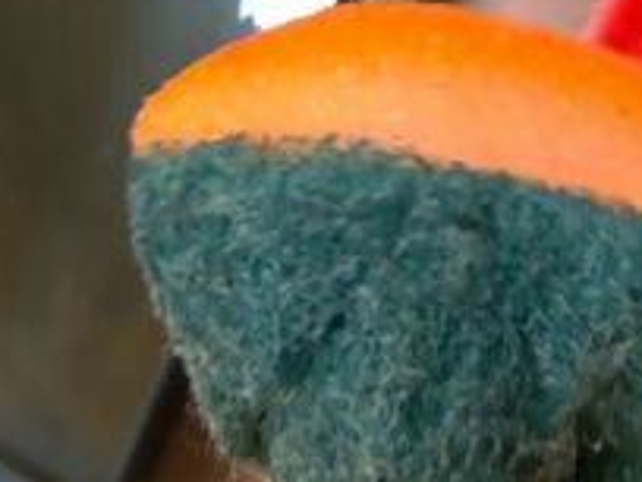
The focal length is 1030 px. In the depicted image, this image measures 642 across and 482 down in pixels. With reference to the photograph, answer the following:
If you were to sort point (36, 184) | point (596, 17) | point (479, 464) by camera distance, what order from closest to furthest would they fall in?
point (479, 464) → point (596, 17) → point (36, 184)

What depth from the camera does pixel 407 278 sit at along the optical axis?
7.0cm

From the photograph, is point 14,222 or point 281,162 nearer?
point 281,162

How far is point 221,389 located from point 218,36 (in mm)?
240

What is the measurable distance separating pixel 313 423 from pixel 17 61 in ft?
0.917

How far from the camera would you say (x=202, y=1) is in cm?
30.6

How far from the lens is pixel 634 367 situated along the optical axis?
0.073 metres

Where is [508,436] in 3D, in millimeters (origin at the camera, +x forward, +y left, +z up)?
(70, -13, -13)

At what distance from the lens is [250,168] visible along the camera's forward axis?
74 mm

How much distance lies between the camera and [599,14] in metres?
0.266

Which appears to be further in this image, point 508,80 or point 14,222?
point 14,222

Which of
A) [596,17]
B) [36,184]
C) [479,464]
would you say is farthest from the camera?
[36,184]

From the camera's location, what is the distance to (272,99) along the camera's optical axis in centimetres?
7.6

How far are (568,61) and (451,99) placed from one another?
0.011 metres

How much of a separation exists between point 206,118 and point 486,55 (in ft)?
0.071

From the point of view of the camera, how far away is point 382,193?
0.070m

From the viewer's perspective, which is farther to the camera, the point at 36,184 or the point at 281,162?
the point at 36,184

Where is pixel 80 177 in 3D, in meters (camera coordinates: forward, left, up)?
(0.315, 0.073, 0.020)

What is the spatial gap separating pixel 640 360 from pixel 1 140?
283 millimetres

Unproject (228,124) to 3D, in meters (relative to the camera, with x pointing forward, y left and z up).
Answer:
(0.076, 0.007, 0.009)

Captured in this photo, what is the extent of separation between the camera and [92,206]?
0.313 metres

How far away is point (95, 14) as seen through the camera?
12.49 inches

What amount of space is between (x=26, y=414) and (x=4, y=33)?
0.119 m
